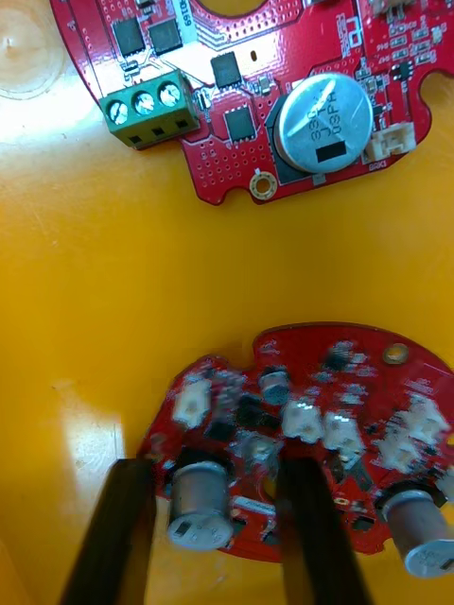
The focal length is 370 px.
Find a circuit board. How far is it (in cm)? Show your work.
Position in the image: (229, 99)
Edges: (99, 102), (423, 102)
Apparent size = 423 − 99 = 324 px
True size ≈ 6.4 cm
Depth = focal length × true size / apparent size = 370 × 6.4 / 324 = 7.3 cm
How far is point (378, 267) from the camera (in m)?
0.099
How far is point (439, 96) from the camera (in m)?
0.083
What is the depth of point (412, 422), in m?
0.096
